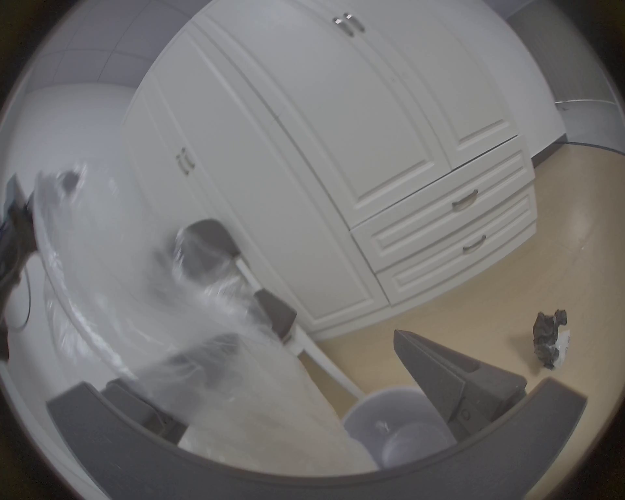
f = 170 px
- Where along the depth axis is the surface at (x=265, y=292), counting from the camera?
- 57.1 cm, roughly.
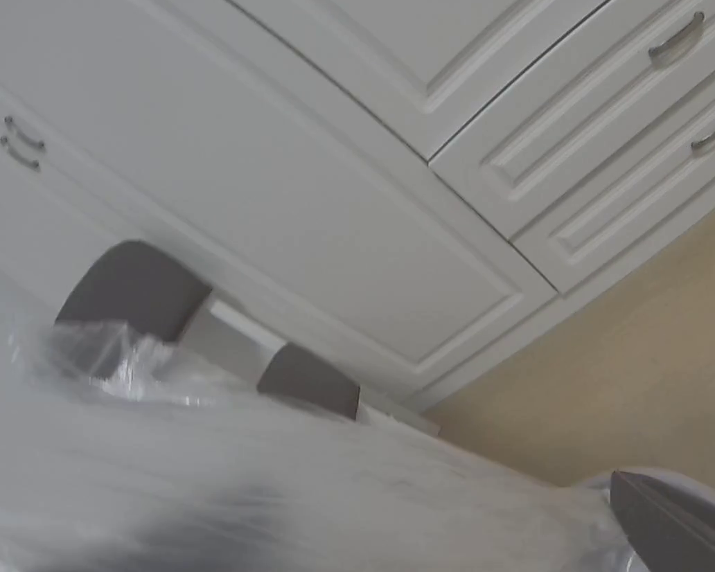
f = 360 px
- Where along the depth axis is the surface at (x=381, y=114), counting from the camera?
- 46.4 cm, roughly.
